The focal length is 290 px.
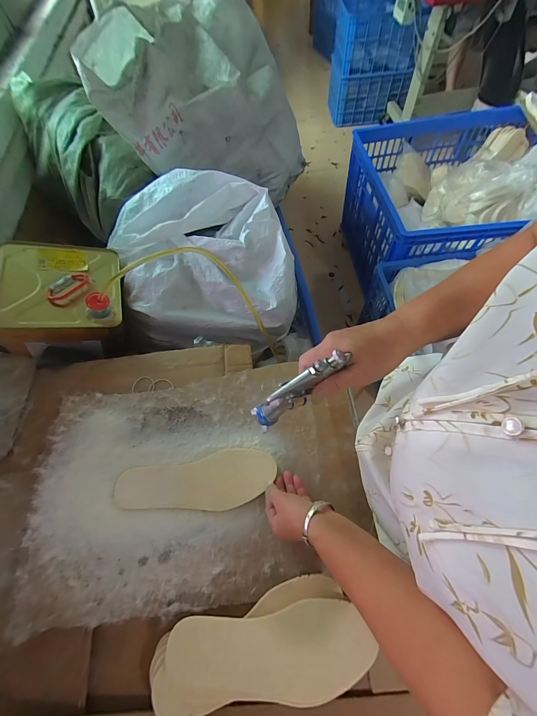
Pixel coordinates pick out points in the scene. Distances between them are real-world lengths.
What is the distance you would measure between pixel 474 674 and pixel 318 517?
0.605ft

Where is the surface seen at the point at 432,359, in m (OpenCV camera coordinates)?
(0.233, 0.002, 0.415)

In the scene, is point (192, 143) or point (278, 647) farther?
point (192, 143)

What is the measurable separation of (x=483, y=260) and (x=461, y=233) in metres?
0.907

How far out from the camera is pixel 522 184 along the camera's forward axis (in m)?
1.123

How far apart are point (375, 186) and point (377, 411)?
1.147 m

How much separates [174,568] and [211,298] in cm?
53.8

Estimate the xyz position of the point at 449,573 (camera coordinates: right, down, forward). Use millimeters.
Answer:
(123, 147, 199)

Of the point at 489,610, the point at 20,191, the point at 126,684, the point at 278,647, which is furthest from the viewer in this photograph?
the point at 20,191

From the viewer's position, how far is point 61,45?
1.487m

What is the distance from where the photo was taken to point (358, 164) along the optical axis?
1.399 meters

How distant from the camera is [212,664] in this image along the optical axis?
14.39 inches

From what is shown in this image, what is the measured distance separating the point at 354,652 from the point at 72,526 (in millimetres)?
446

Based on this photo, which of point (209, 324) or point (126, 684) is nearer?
point (126, 684)

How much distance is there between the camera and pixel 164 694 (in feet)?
1.182

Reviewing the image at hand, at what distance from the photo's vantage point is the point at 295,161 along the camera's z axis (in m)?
1.086

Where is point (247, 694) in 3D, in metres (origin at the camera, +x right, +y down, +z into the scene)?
(-0.026, 0.410, 0.357)

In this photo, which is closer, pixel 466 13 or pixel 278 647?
pixel 278 647

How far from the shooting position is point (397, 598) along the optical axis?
0.929 ft

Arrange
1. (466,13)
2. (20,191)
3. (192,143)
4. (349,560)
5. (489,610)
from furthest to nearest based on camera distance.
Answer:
(466,13)
(20,191)
(192,143)
(349,560)
(489,610)

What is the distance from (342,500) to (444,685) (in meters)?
0.265

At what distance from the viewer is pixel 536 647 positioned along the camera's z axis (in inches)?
5.78

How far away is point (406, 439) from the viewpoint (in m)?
0.259
